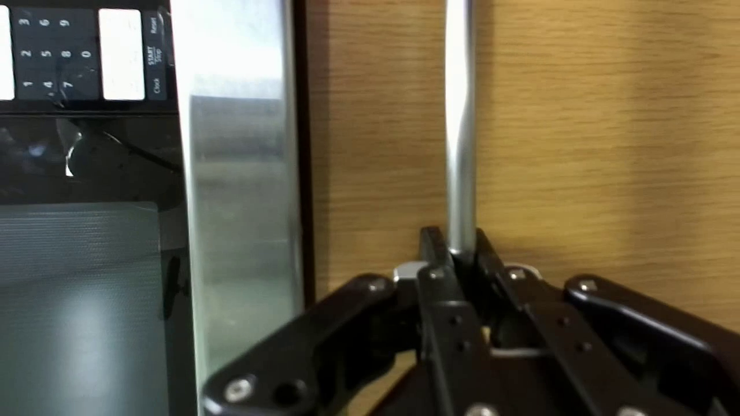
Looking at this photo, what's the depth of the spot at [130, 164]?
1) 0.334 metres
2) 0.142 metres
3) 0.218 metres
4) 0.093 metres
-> 1)
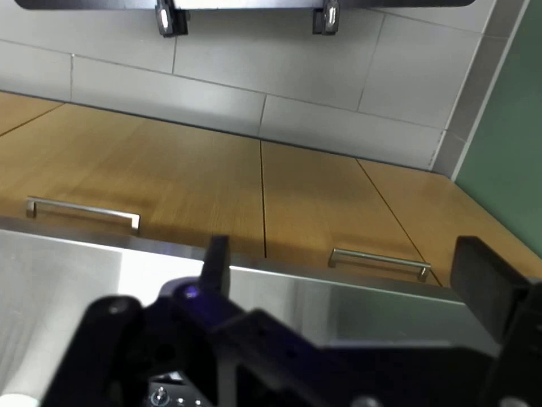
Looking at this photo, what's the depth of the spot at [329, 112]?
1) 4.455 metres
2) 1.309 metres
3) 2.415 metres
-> 2)
